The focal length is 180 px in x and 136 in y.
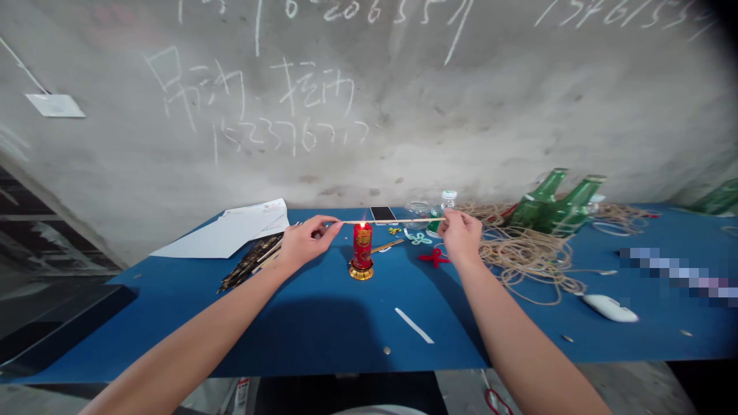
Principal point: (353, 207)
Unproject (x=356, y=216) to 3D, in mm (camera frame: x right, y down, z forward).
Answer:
(12, 47, 675)

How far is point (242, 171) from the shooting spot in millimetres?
694

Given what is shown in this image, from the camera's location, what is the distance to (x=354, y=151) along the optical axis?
65.5cm

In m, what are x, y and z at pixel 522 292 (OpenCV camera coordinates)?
(0.340, 0.226, 0.362)

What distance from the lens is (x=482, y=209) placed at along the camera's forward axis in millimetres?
649

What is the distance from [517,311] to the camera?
25.6 centimetres

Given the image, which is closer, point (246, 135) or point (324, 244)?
point (324, 244)

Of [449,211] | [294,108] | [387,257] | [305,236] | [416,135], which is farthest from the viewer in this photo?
[416,135]

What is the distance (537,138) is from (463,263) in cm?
72.5

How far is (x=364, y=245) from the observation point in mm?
340

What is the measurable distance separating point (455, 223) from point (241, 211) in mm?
746

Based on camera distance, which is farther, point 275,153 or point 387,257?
point 275,153

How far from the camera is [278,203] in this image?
0.759 m

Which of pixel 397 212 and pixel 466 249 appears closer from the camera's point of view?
pixel 466 249

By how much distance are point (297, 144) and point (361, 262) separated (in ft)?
1.832

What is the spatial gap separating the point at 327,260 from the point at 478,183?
0.728 m

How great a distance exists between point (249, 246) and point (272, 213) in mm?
228

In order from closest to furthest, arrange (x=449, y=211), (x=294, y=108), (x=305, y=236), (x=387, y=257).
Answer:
(x=305, y=236) → (x=449, y=211) → (x=387, y=257) → (x=294, y=108)

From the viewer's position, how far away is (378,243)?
0.527m

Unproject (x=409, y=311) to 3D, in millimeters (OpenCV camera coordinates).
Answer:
(99, 246, 320)

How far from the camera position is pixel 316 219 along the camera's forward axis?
29.7cm

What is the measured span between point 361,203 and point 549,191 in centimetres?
57.8

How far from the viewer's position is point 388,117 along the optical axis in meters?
0.589
